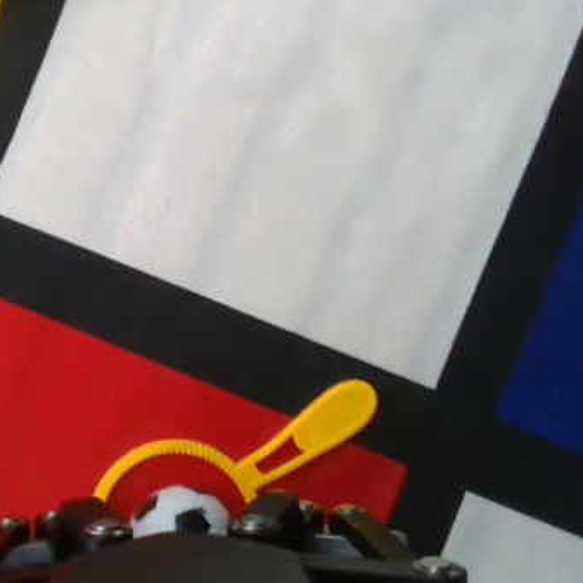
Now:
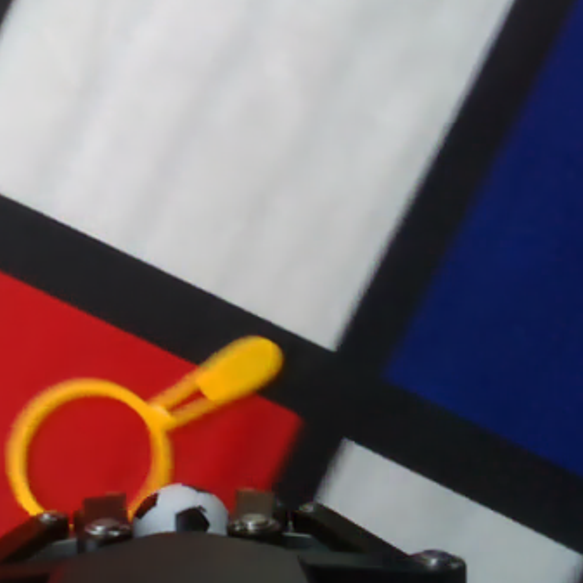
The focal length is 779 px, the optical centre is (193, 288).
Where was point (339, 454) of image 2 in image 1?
[461, 508]
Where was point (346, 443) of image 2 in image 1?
[467, 496]
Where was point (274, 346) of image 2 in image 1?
[371, 389]
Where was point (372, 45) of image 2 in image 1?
[457, 49]
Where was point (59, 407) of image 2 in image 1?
[135, 466]
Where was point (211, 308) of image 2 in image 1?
[298, 350]
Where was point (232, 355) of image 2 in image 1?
[325, 401]
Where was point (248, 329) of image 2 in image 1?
[343, 373]
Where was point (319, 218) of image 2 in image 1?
[411, 242]
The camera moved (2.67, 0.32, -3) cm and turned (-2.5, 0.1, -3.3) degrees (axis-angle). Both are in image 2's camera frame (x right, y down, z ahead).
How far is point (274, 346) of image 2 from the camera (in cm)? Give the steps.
In image 1: (371, 389)
Lens distortion: small
Corrected for the turn = (371, 389) rotated by (2.5, -0.1, 3.3) degrees = (364, 365)
Shift in x = 364 − 274 = 90 px
Pixels from centre = 364 − 193 = 171 px
Depth = (focal length × move right − pixels from centre × move ahead) / shift = (779 × 2.67 − 171 × (-3)) / 90 = (2079.93 − (-513)) / 90 = 2592.93 / 90 = 28.8 cm
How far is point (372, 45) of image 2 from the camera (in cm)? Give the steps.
In image 1: (457, 49)
Lens distortion: small
Corrected for the turn = (457, 49) rotated by (2.5, -0.1, 3.3) degrees = (474, 27)
Shift in x = 474 − 372 = 102 px
Pixels from centre = 474 − 193 = 281 px
Depth = (focal length × move right − pixels from centre × move ahead) / shift = (779 × 2.67 − 281 × (-3)) / 102 = (2079.93 − (-843)) / 102 = 2922.93 / 102 = 28.7 cm
